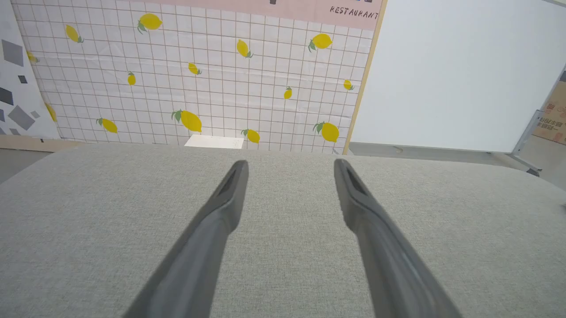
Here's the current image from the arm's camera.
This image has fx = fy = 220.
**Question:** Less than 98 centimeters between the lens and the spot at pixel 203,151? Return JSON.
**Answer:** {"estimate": true}

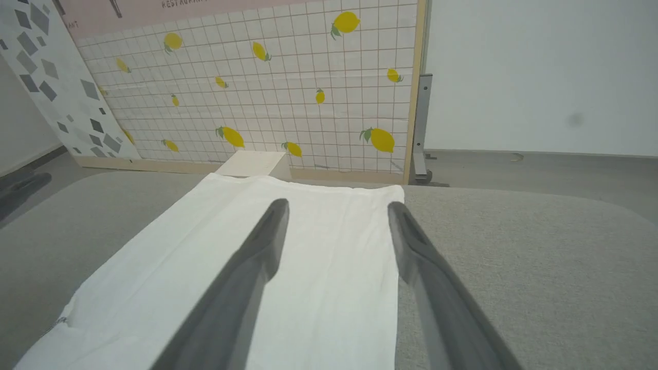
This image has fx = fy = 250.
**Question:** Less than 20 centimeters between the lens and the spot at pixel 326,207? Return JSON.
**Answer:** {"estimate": false}

